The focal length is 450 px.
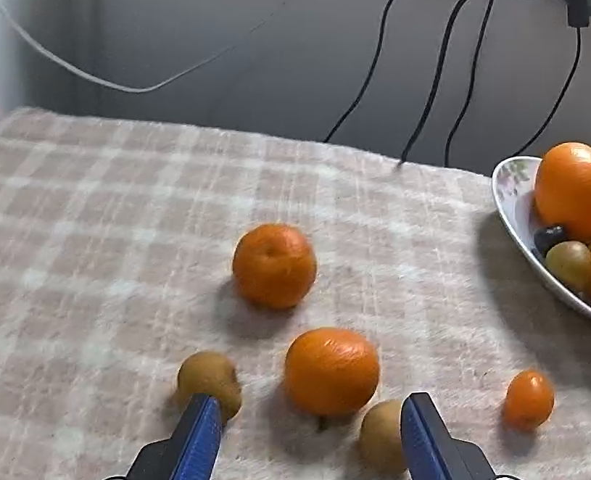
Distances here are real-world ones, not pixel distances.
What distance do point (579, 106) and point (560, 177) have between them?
0.25 meters

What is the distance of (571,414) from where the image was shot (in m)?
0.19

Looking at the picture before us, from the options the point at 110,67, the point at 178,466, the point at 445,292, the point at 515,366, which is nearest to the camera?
the point at 178,466

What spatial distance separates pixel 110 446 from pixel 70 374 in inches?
1.45

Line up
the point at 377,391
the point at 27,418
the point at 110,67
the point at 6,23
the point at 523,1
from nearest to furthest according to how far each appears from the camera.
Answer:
the point at 27,418, the point at 377,391, the point at 6,23, the point at 523,1, the point at 110,67

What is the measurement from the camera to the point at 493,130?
457 millimetres

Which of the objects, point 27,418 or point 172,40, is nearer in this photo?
point 27,418

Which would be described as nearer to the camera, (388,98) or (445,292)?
(445,292)

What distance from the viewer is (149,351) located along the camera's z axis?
17.7cm

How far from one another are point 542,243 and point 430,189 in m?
0.09

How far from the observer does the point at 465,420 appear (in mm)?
178

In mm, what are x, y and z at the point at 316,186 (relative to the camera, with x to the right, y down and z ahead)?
(13, -34, 280)

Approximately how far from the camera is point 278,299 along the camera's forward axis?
0.642 ft

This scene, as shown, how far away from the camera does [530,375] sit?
0.18m

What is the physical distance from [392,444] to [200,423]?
0.08m

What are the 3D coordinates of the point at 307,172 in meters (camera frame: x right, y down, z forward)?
(0.007, -0.044, 0.288)

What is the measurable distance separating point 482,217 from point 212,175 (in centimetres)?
18.5

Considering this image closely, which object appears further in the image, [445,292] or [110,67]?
[110,67]

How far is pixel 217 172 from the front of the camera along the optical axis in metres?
0.28

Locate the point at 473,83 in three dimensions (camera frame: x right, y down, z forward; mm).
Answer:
(184, -168, 424)

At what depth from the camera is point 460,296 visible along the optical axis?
234 millimetres

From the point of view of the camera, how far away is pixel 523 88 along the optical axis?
0.42 meters

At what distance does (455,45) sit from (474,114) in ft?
0.28
